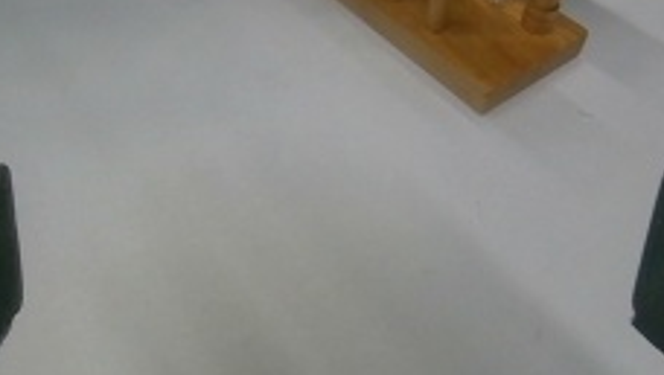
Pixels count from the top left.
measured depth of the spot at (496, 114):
29.4 cm
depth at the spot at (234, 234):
25.1 cm
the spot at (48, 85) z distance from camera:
29.4 cm
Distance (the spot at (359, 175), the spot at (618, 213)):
10.3 cm
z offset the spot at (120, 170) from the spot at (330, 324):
3.5 cm
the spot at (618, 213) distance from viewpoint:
26.5 cm
